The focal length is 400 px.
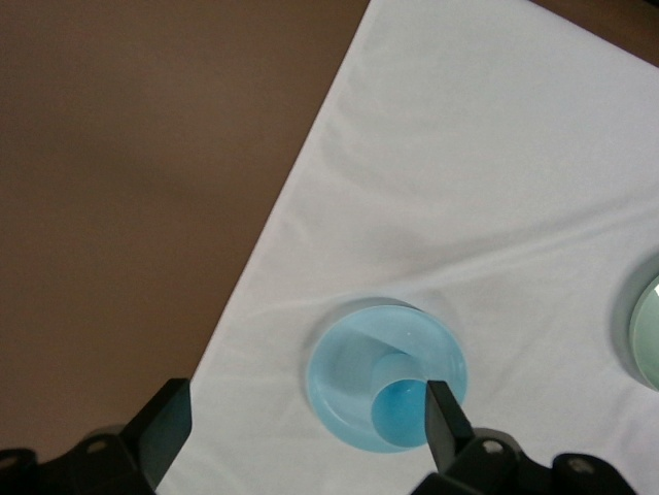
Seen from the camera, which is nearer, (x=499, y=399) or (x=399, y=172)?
(x=399, y=172)

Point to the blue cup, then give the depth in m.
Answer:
[404,410], 0.433 m

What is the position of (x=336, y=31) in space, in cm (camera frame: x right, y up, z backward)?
(0.4, 22.7, -41.0)

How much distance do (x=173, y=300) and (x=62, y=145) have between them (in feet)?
0.686

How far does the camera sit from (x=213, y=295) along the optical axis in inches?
18.22

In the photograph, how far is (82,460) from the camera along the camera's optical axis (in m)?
0.101

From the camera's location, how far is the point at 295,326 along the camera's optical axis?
46.6 cm

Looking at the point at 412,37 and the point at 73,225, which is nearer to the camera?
the point at 412,37

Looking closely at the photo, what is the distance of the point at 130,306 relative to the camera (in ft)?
1.535

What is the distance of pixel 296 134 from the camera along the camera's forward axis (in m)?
0.429

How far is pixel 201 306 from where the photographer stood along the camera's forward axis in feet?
1.527

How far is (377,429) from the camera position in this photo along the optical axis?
0.396 meters

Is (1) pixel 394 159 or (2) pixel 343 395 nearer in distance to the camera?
(1) pixel 394 159

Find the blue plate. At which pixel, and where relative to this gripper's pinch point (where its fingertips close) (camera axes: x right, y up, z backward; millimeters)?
[344, 376], offset (24, -85, -307)

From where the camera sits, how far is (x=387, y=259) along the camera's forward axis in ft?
1.476

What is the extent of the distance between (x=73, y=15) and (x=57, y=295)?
0.307 metres

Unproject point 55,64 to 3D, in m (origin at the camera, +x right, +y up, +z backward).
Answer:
(-0.296, 0.200, -0.422)

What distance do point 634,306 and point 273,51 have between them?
1.614 feet

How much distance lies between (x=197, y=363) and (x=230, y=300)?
0.091m
